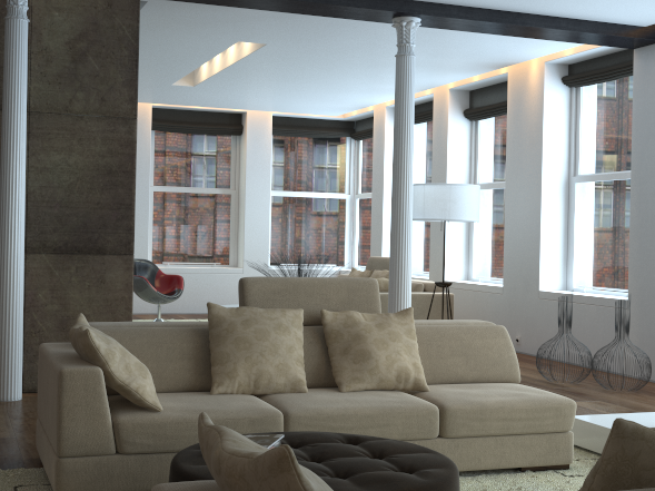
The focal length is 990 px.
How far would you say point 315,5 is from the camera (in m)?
7.35

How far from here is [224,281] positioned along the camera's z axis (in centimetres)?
1450

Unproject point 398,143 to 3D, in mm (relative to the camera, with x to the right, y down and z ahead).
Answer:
(555, -800, 7720)

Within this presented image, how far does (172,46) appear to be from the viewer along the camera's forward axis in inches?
378

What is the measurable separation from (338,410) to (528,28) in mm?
4553

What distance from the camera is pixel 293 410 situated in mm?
4501

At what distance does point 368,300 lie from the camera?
537 centimetres

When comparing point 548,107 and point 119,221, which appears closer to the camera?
point 119,221

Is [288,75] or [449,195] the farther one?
[288,75]

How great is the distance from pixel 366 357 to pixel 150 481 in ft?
4.27

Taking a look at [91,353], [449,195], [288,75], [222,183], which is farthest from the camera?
[222,183]

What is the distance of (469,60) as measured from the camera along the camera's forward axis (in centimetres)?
1007

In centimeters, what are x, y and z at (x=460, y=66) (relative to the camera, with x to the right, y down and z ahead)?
(140, -188, 1039)

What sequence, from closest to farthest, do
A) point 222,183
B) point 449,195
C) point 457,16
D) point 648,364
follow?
1. point 457,16
2. point 648,364
3. point 449,195
4. point 222,183

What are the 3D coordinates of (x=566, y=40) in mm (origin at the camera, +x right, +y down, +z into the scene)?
(2043, -1750, 8474)

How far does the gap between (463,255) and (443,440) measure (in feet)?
24.5

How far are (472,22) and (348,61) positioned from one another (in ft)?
8.51

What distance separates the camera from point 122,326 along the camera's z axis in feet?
16.2

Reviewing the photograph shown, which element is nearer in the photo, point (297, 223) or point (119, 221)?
point (119, 221)

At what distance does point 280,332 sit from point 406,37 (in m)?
3.56

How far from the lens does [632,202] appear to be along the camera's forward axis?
8.78 m

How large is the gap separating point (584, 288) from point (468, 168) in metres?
2.75

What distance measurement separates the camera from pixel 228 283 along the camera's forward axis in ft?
47.7
